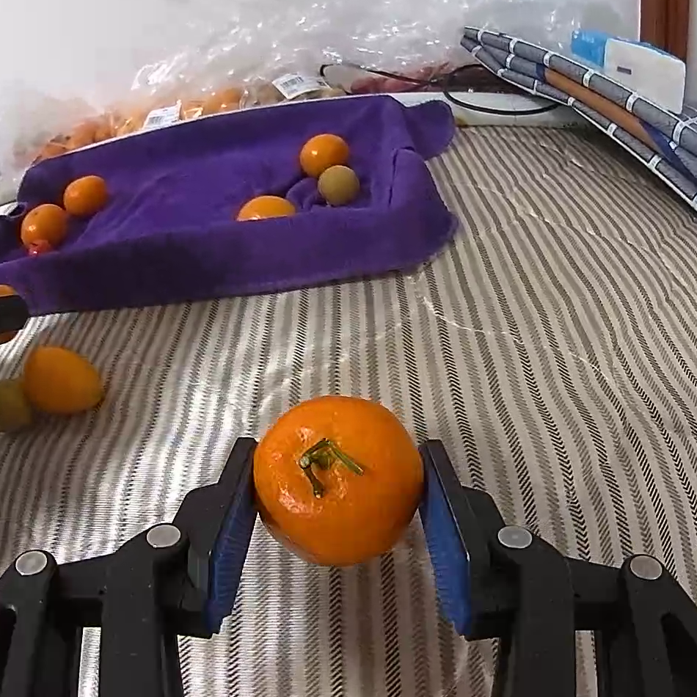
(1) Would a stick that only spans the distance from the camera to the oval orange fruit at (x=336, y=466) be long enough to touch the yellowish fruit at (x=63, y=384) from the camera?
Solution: No.
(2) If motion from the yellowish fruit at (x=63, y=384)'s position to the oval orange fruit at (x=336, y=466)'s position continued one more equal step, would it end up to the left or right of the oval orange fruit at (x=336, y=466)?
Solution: Right.
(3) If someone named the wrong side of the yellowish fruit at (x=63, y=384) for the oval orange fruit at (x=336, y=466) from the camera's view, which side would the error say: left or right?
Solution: Left.
